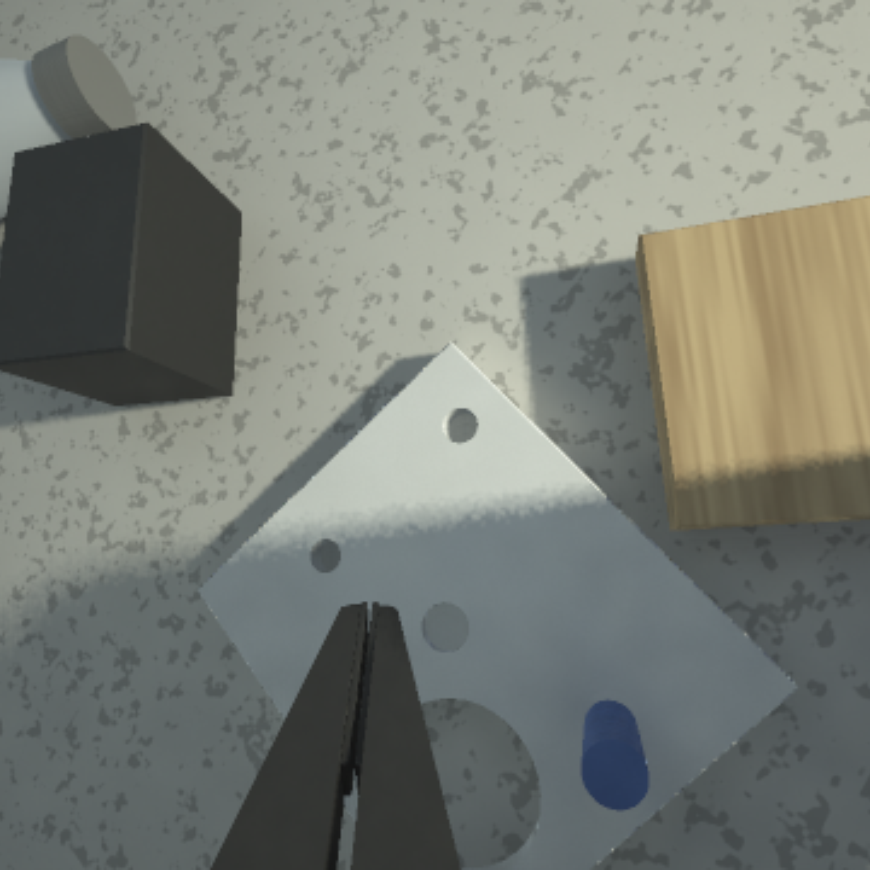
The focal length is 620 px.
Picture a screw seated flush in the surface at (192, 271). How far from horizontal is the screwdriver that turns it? 0°
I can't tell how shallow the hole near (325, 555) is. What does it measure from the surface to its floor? 0.3 inches
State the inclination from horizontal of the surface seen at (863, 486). 0°
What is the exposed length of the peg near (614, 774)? 1.2 inches
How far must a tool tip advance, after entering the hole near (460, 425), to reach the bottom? 0.3 inches
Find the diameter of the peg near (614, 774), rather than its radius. 0.5 inches
